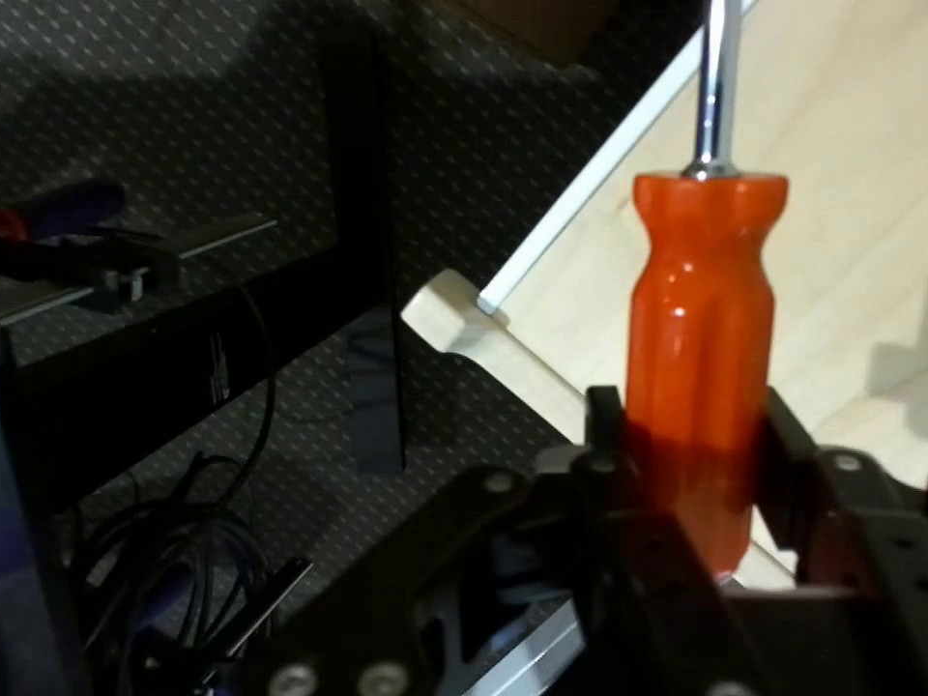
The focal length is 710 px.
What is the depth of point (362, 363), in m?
1.03
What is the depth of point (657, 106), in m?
0.26
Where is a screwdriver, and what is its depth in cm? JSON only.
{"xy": [710, 206], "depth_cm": 13.8}
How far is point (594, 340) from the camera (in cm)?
29.4
